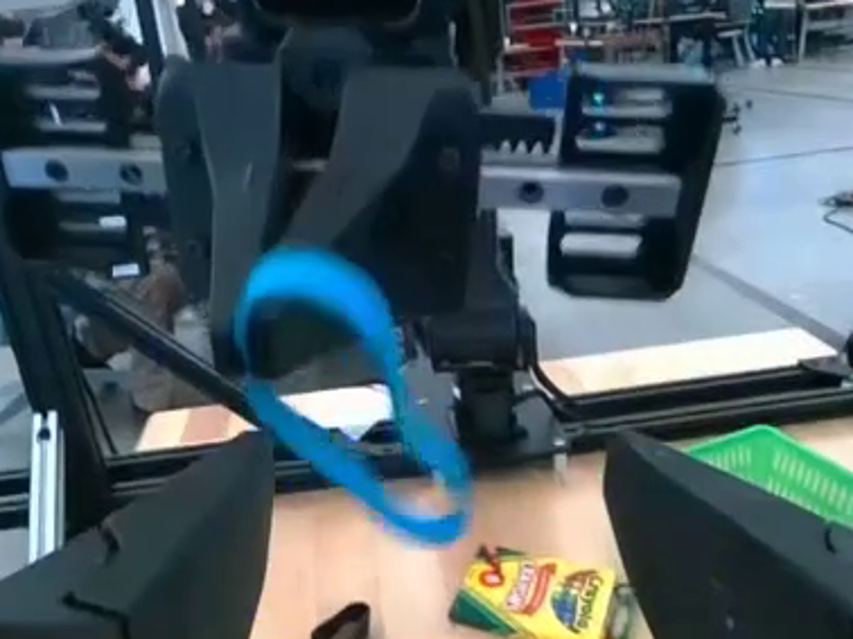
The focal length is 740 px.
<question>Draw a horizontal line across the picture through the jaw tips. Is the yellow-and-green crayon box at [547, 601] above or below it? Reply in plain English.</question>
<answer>In the picture, the yellow-and-green crayon box at [547, 601] is below the jaw tips.</answer>
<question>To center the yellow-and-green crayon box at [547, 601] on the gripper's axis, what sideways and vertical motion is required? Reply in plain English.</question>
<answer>Shift 3.9 inches to the right and 10.8 inches down.</answer>
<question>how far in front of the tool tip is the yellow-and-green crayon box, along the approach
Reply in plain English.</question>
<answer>11.6 inches ahead.</answer>
